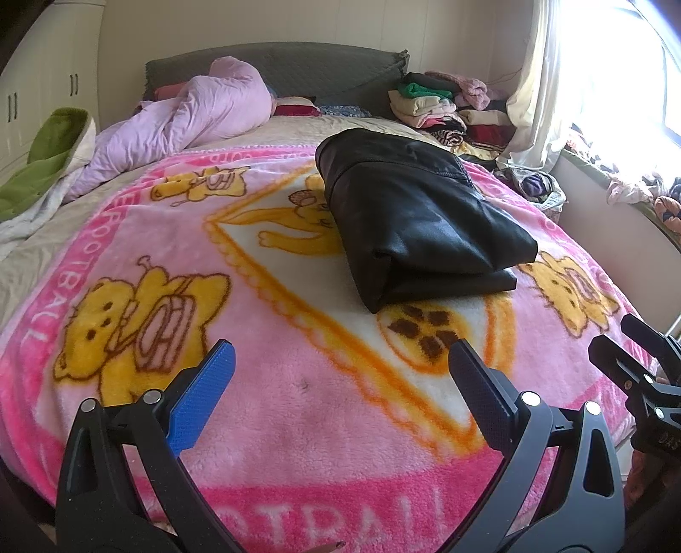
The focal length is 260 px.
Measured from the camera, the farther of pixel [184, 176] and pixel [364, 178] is pixel [184, 176].
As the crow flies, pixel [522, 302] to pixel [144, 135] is 103.3 cm.
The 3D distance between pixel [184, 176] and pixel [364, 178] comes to 43.1 cm.
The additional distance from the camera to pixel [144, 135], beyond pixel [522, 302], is 32.9 cm.
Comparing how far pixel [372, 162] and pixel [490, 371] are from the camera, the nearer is pixel [490, 371].
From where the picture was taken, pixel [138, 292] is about 21.9 cm away.
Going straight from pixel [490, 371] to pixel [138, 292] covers 30.5 cm.
